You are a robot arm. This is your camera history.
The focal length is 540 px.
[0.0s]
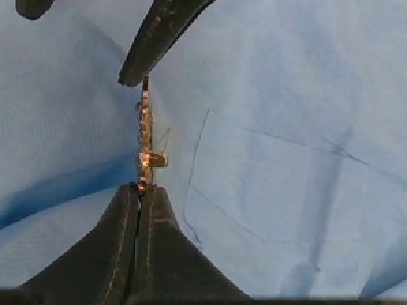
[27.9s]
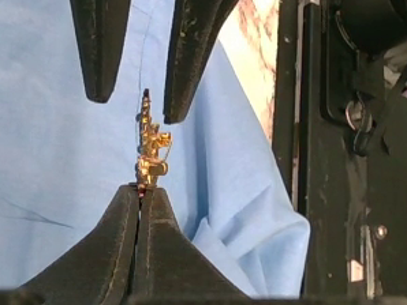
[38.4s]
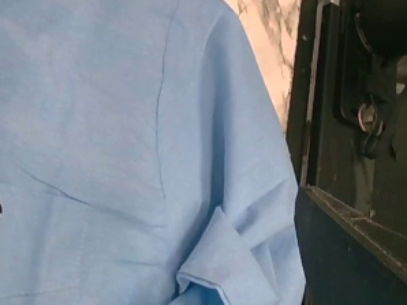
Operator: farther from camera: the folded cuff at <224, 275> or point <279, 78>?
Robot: Point <279, 78>
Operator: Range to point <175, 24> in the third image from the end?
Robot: 118 millimetres
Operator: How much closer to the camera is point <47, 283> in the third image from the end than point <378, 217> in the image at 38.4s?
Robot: 376 millimetres
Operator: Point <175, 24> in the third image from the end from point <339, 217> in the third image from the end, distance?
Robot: 235 millimetres
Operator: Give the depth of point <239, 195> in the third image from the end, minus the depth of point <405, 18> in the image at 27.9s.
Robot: -120 millimetres
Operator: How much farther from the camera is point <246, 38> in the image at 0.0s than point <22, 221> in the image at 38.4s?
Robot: 48 millimetres
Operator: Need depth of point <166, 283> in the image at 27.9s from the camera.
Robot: 82 millimetres
